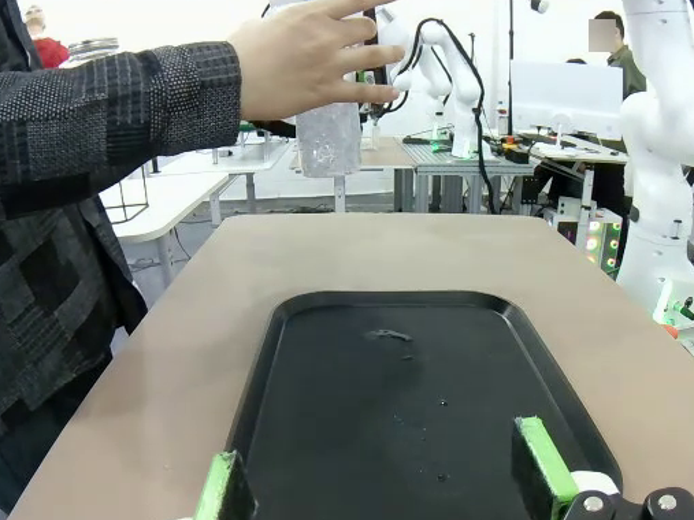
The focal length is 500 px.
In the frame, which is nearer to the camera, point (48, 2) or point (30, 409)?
point (30, 409)

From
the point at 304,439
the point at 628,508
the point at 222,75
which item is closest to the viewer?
the point at 628,508

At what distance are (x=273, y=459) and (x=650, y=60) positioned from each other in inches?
29.28

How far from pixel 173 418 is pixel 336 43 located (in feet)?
1.031

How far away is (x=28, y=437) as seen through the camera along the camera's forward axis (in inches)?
15.93

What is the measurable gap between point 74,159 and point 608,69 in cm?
241.8

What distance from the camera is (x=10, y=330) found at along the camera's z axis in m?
0.378

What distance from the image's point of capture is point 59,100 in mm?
270

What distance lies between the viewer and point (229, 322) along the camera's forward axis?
1.703ft

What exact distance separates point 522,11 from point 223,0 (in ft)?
6.911

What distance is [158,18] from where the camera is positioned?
3.142 meters

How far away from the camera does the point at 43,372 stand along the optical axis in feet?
1.354

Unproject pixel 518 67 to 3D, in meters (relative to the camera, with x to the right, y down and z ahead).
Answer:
(0.902, -1.040, 2.410)

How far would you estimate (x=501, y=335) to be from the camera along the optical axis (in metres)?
0.478

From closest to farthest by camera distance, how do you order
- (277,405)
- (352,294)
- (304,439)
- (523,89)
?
1. (304,439)
2. (277,405)
3. (352,294)
4. (523,89)

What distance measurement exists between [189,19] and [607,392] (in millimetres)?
3612

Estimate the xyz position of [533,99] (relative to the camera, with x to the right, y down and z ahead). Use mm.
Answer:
(985, -873, 2433)

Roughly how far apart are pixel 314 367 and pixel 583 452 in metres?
0.240

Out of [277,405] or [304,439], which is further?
[277,405]

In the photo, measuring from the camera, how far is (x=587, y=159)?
226.0 cm

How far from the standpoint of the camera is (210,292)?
0.593 m

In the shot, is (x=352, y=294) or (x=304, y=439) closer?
(x=304, y=439)

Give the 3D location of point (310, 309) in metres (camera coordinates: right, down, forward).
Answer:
(-0.041, 0.054, 0.540)
